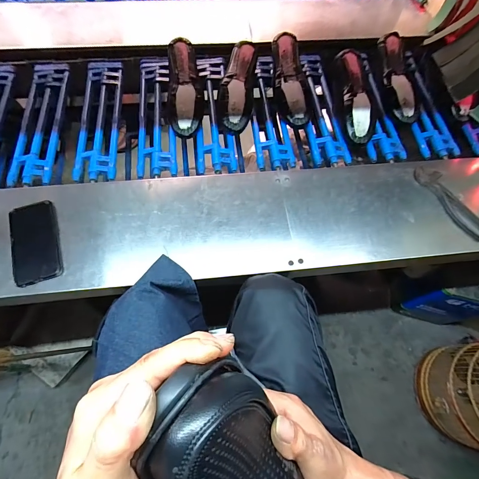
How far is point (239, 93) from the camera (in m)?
0.694
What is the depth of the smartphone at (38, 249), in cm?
54.3
